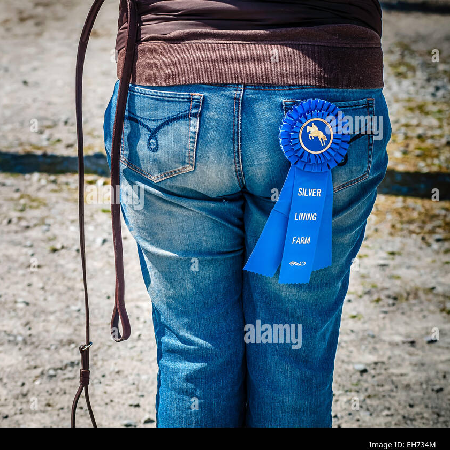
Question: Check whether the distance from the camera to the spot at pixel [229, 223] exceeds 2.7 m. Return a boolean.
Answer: false

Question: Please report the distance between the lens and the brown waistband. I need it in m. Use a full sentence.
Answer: The brown waistband sits 1.44 m from the camera.

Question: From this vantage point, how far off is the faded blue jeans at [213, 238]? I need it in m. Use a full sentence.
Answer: The estimated depth of the faded blue jeans at [213, 238] from the camera is 1.54 m.

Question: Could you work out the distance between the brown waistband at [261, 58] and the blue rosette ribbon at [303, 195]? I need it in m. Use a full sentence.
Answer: The estimated distance from the blue rosette ribbon at [303, 195] to the brown waistband at [261, 58] is 0.20 m.

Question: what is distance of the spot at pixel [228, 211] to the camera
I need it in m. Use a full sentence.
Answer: The spot at pixel [228, 211] appears at a camera distance of 1.53 m.

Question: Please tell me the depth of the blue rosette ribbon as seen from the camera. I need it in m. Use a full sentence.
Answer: The z-distance from the camera to the blue rosette ribbon is 1.48 m.

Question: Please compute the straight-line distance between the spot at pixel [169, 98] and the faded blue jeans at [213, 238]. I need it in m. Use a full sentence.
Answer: The spot at pixel [169, 98] and the faded blue jeans at [213, 238] sit about 0.22 m from each other.

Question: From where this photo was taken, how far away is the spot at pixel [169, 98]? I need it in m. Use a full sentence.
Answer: The range from the camera to the spot at pixel [169, 98] is 1.49 m.

